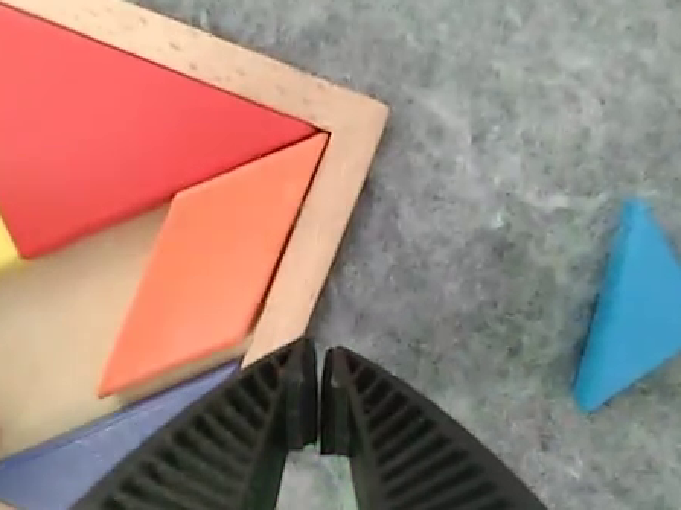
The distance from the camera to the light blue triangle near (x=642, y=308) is 144 mm.
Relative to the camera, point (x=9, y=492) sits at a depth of 154 mm.
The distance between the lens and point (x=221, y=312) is 149 mm.
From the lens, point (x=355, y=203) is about 152 mm away.
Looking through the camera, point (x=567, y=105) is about 151 mm away.
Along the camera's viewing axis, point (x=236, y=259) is 148 mm out.
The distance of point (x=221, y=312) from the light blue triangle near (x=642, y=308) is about 90 mm.
